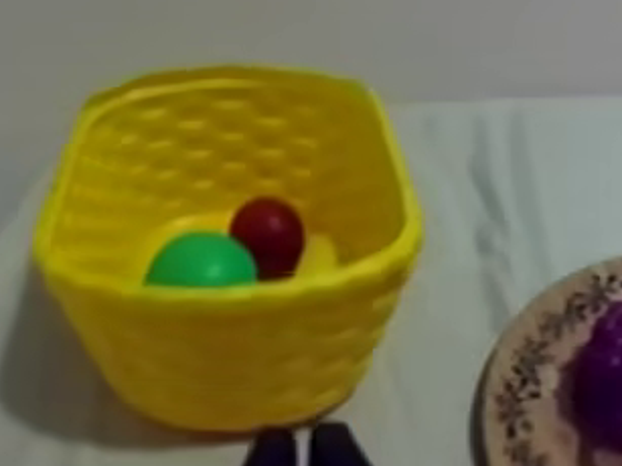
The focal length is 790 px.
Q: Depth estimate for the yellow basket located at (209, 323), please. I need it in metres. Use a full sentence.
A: The yellow basket located at (209, 323) appears at a camera distance of 0.328 metres.
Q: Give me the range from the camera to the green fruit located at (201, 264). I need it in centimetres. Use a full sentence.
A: The distance from the camera to the green fruit located at (201, 264) is 42.0 centimetres.
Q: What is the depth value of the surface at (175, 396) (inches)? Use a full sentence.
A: Measured from the camera, the surface at (175, 396) is 14.4 inches away.
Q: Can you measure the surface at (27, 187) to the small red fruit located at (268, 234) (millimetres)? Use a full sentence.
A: The 3D distance between the surface at (27, 187) and the small red fruit located at (268, 234) comes to 253 millimetres.
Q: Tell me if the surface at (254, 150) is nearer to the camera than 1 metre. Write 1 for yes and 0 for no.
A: 1
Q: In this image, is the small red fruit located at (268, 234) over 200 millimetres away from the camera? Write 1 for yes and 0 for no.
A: 1
